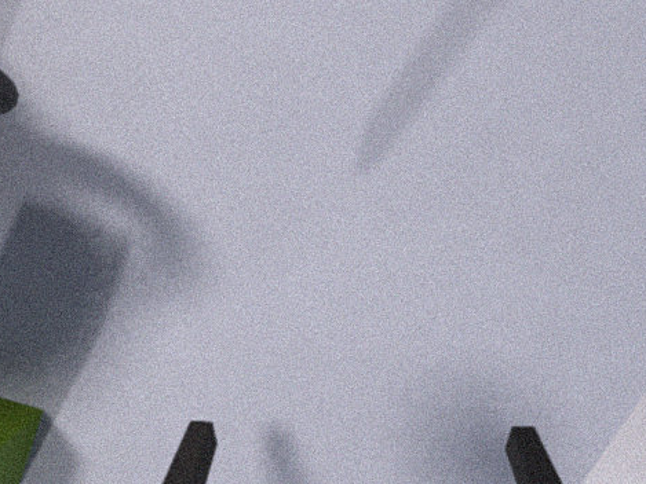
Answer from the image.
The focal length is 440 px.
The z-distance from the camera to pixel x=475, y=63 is 0.146 meters.
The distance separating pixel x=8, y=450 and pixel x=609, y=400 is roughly 0.207 meters.
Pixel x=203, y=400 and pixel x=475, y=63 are 0.146 meters apart.
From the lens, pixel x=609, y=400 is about 0.162 meters away.
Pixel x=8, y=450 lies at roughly 0.135 meters from the camera.
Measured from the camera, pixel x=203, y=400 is 0.154 meters away.
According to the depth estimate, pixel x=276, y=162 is 0.146 meters from the camera.
